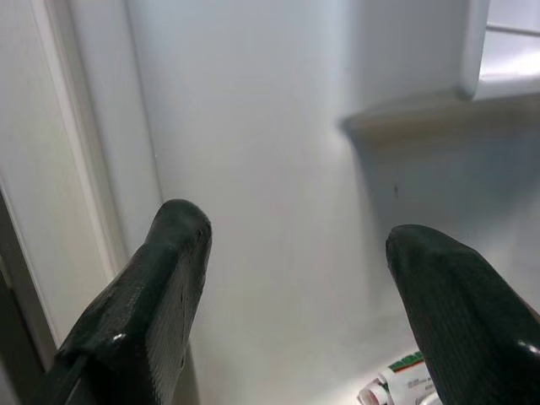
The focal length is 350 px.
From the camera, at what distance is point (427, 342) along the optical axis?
0.079 metres

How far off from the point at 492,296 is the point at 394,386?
202 millimetres

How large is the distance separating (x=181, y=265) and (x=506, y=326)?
6.4 cm

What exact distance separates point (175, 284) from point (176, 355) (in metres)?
0.014

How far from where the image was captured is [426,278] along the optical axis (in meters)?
0.080

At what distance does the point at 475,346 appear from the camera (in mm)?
62

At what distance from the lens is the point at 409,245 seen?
0.089m

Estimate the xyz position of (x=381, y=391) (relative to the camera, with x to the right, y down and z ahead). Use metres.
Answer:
(0.074, 0.126, 0.229)

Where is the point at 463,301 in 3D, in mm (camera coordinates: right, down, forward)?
(37, 19, 66)

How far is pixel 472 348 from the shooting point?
0.207 ft

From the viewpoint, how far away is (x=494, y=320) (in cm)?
6.0

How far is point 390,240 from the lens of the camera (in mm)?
103

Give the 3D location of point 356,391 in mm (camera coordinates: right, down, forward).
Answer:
(59, 131, 237)

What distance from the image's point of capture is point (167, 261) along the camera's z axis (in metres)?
0.072

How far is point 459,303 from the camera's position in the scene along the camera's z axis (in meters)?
0.067

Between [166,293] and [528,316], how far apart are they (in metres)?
0.066
